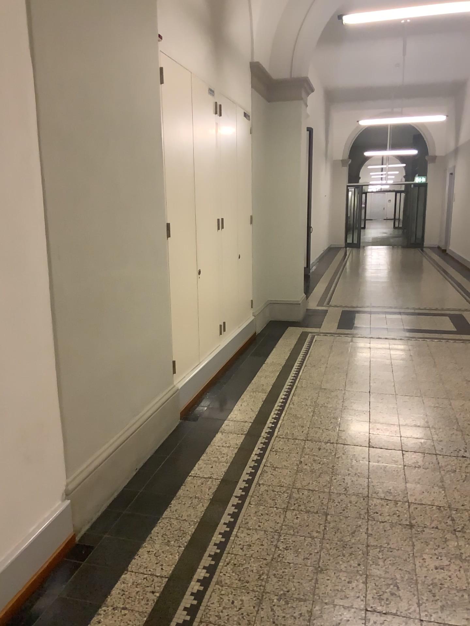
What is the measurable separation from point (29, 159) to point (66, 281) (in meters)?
0.56

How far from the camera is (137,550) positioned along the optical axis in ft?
7.73

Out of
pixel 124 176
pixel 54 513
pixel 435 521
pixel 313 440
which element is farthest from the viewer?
pixel 313 440

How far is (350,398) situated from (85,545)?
2.37 m

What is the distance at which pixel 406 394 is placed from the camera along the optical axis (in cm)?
416

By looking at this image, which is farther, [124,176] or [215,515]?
[124,176]

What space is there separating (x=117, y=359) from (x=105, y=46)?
1.62 m

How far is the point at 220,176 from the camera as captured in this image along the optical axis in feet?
15.4

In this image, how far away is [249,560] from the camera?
2.28 metres

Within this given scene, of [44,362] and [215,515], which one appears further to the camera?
[215,515]

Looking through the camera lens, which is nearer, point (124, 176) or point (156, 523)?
point (156, 523)

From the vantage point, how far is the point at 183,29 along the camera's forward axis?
147 inches

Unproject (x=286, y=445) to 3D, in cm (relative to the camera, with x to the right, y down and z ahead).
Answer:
(34, 90, 336)

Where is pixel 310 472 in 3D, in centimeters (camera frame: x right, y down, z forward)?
(45, 96, 302)

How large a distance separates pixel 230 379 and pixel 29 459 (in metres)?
2.66

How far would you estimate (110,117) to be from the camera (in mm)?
2703

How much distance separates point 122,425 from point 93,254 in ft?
3.37

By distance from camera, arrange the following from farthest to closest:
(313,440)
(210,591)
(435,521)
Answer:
(313,440) > (435,521) > (210,591)

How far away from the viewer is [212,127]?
4.44 m

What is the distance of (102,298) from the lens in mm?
2680

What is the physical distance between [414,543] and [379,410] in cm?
153

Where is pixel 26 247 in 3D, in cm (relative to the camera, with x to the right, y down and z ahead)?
(-82, -24, 207)

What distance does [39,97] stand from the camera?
6.91ft
